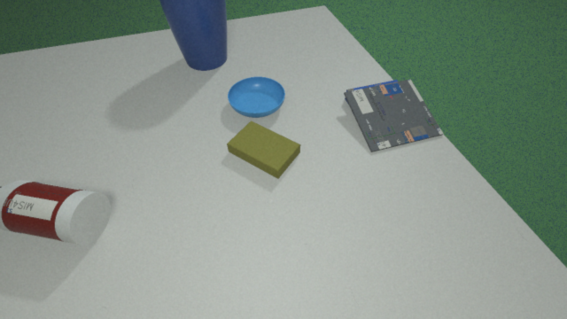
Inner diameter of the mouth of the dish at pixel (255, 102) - 7.9 centimetres
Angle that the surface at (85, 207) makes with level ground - 90°
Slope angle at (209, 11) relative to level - 87°
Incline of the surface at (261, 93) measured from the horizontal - 2°
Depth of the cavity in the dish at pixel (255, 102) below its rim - 1.6 centimetres
